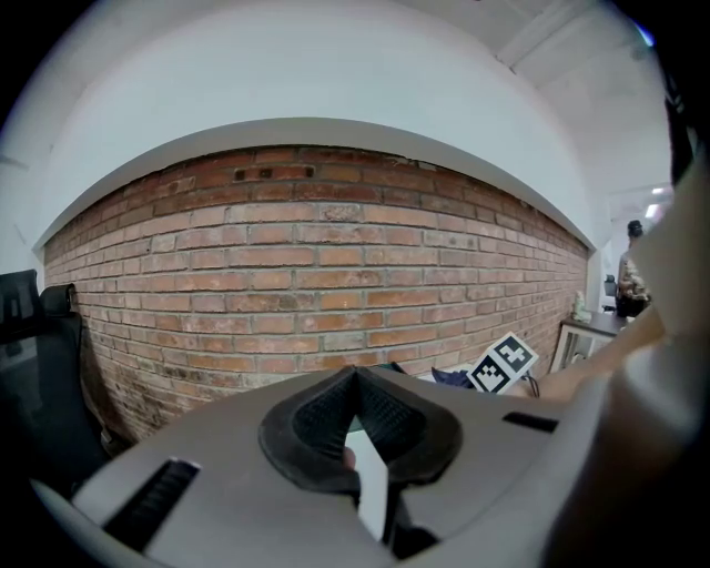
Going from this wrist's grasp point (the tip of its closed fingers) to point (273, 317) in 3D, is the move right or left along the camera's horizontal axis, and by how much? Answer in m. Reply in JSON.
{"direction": "left", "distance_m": 0.223}

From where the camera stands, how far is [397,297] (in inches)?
18.58

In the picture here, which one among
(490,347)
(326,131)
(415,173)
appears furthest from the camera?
(415,173)

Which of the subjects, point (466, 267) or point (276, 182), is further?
point (466, 267)

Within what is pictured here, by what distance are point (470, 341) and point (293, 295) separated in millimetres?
639

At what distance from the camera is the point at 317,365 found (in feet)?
1.451

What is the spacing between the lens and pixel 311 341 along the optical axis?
0.435 meters

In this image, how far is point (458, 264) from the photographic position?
50.7 cm

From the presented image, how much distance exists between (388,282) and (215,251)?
486 millimetres

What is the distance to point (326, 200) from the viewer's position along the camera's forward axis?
417 millimetres

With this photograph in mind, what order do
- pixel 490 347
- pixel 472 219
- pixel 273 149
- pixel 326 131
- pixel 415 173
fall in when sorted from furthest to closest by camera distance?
pixel 472 219
pixel 415 173
pixel 273 149
pixel 326 131
pixel 490 347

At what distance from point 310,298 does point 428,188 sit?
1.628 ft

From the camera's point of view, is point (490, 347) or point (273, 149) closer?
point (490, 347)

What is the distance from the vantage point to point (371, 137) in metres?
0.330

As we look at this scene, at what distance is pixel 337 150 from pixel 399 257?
364 mm

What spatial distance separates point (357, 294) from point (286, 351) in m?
0.251

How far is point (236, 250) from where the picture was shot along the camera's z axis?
38.3 cm

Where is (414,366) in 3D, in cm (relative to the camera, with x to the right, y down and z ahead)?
(19.4, 27.1, 50.1)

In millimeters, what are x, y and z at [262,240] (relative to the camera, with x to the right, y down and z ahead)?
(-240, -114, 395)

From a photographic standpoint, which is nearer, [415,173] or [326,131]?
[326,131]

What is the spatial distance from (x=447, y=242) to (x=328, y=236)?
374mm

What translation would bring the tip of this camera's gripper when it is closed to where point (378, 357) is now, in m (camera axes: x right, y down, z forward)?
(0.063, 0.167, 0.365)

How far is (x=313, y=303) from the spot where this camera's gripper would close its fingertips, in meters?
0.341

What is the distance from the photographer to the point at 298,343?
1.408ft

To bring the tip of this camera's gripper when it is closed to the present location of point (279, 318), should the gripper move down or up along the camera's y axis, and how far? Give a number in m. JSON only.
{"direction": "down", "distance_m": 0.038}

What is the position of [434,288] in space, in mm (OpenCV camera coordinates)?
(247, 15, 494)

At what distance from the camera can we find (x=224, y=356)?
1.283 feet
